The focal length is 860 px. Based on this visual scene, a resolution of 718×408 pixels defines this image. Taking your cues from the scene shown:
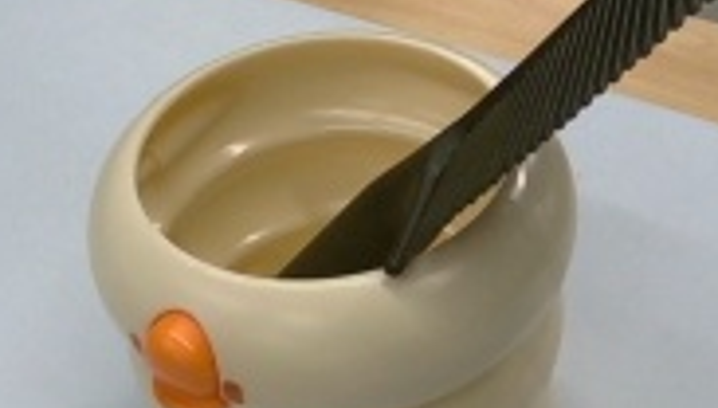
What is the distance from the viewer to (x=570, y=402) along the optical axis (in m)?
0.244

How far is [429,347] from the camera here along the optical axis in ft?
0.511

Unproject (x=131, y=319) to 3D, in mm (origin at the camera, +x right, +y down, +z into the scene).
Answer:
(-44, 22, 162)

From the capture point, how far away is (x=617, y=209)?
298 mm

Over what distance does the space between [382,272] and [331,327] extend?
13mm

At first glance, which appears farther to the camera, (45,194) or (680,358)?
(45,194)

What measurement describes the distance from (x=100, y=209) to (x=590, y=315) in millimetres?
158

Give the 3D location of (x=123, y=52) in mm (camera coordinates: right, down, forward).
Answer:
(-110, -71, 391)

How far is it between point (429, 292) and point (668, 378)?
0.126 metres

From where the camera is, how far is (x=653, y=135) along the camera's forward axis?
0.326 metres

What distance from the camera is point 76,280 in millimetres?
288

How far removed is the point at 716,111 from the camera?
362mm

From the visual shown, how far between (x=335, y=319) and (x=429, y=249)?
0.87 inches

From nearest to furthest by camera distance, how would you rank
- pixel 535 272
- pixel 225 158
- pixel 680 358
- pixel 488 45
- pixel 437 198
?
pixel 437 198 → pixel 535 272 → pixel 225 158 → pixel 680 358 → pixel 488 45

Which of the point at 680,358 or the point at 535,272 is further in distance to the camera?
the point at 680,358

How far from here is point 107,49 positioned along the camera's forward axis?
1.293 ft

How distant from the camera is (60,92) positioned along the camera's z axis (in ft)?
1.214

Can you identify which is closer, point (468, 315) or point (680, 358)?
point (468, 315)

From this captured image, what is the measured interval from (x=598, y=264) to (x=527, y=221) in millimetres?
126

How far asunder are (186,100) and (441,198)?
3.10 inches

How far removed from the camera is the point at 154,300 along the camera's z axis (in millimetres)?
156

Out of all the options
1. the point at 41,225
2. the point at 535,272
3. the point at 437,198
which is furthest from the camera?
the point at 41,225

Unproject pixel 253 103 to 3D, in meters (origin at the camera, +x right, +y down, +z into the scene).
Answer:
(-0.027, -0.025, 0.210)
